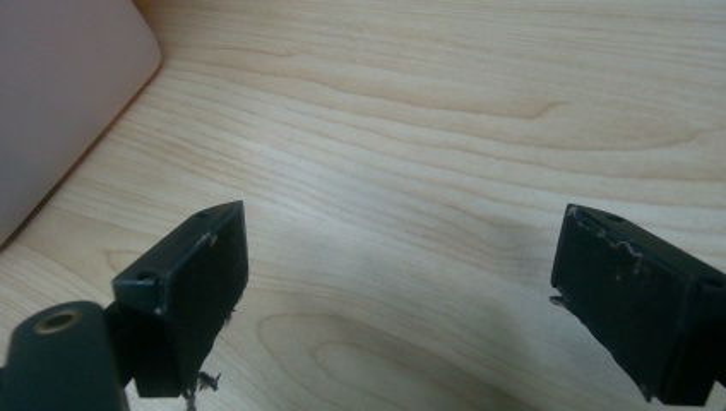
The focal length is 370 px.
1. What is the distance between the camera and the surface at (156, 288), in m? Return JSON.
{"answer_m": 0.061}
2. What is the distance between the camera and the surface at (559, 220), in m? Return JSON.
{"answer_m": 0.131}
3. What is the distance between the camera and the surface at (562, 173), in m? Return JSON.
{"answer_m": 0.139}
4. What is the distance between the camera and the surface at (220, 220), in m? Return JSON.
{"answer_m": 0.082}
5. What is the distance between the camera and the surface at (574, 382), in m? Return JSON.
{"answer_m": 0.106}
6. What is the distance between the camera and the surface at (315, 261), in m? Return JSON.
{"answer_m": 0.135}
